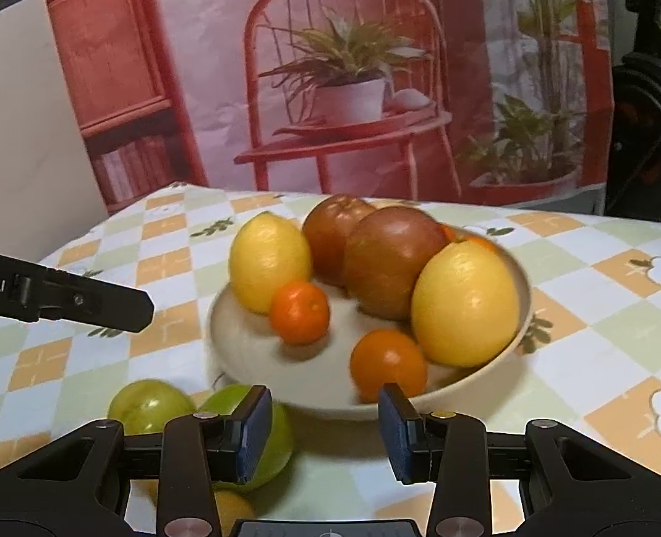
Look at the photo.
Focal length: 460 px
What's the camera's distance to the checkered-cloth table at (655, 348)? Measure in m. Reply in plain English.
The camera is separated from the checkered-cloth table at (655, 348) by 0.22m.
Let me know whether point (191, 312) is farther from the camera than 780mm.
no
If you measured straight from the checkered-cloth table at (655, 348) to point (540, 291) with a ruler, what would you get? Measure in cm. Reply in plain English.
Taking depth into account, the checkered-cloth table at (655, 348) and point (540, 291) are 9cm apart.
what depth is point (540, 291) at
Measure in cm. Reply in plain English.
Point (540, 291) sits 29cm from the camera.
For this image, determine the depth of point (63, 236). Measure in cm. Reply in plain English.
Point (63, 236) has a depth from the camera of 114cm.
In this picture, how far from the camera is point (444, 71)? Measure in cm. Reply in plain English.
The camera sees point (444, 71) at a depth of 91cm.
